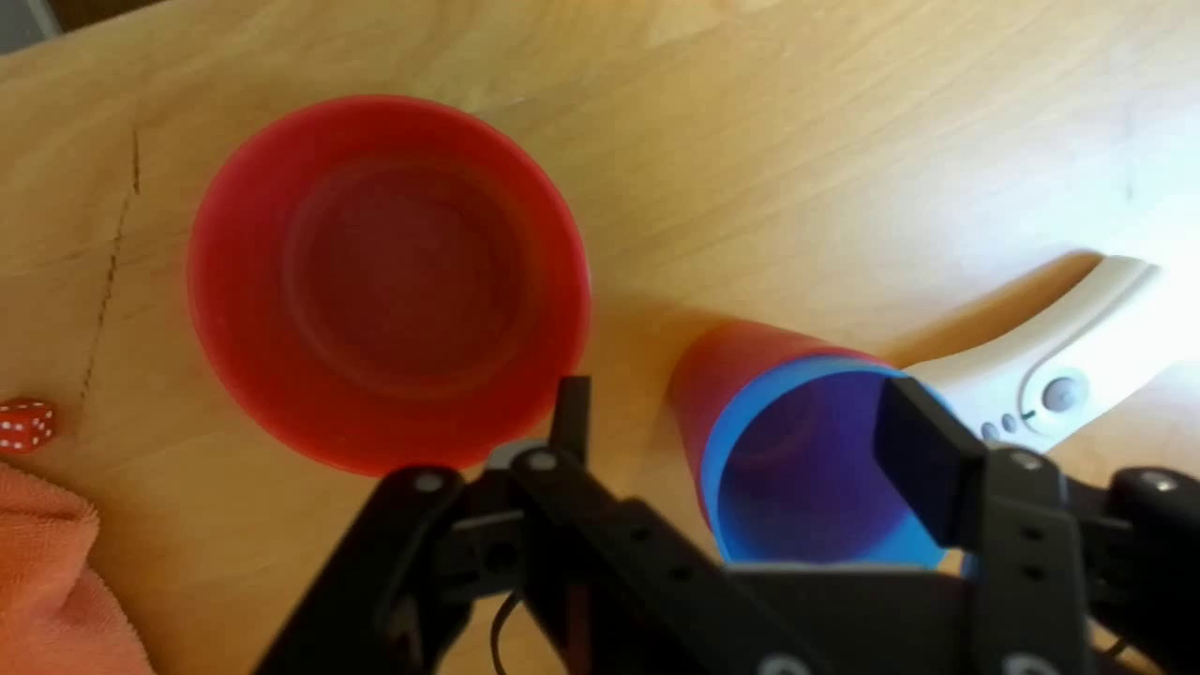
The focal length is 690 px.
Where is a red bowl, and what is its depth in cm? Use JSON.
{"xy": [394, 272], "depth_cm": 25.6}
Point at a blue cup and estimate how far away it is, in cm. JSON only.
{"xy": [816, 469], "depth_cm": 26.1}
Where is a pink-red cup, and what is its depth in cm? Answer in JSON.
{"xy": [708, 384], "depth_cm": 23.0}
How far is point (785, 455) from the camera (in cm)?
27.4
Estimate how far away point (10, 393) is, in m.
0.26
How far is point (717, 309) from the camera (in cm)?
28.0
